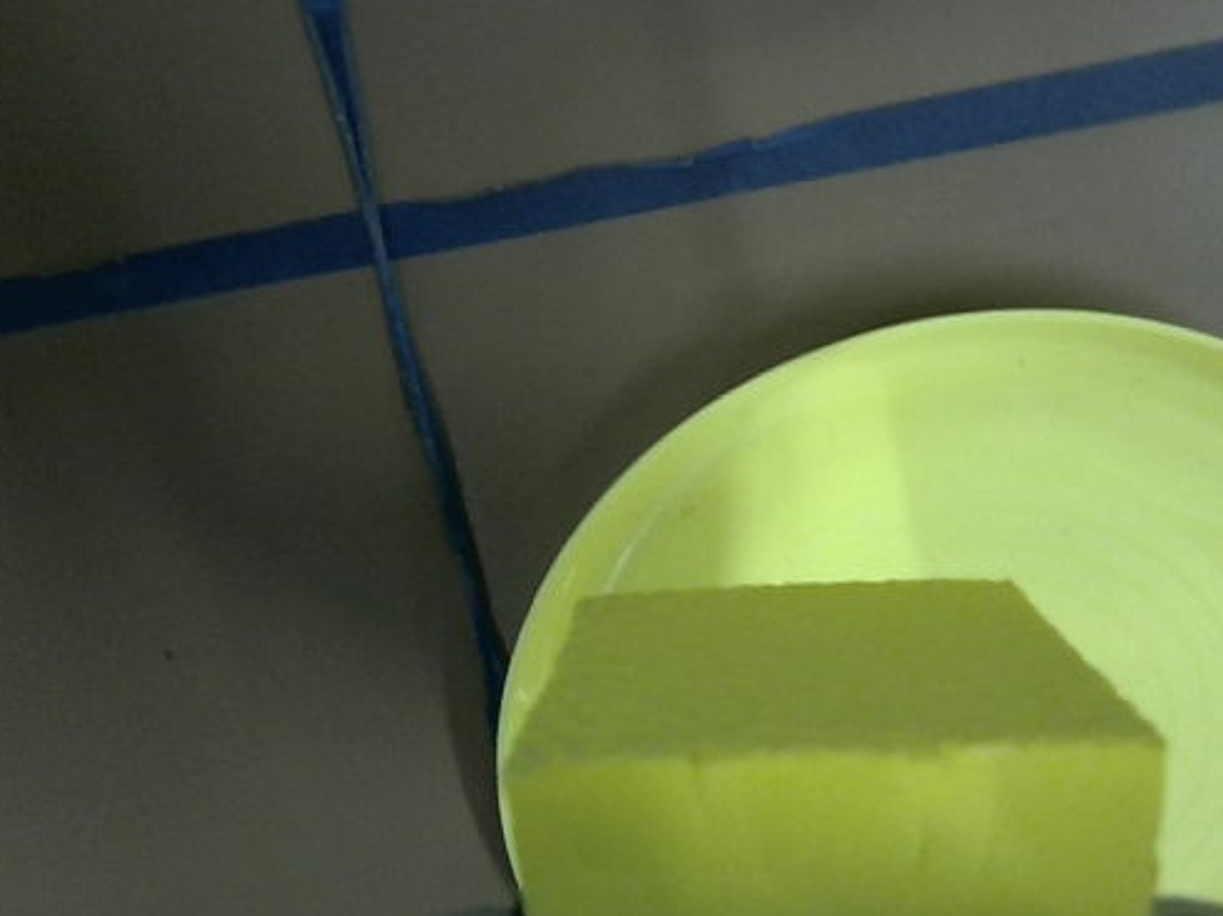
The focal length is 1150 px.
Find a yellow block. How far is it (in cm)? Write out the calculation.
Pixel: (839, 780)
Endpoints: (509, 799), (1162, 799)
Span in pixels = 1162 - 509 = 653 px
Actual span ≈ 6.2 cm
Distance = focal length · actual span / span in pixels = 1150 · 6.2 / 653 = 10.9 cm
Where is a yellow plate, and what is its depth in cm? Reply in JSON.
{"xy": [1214, 574], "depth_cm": 23.5}
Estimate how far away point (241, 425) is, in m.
0.235
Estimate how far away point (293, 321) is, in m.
0.228
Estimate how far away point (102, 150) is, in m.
0.224
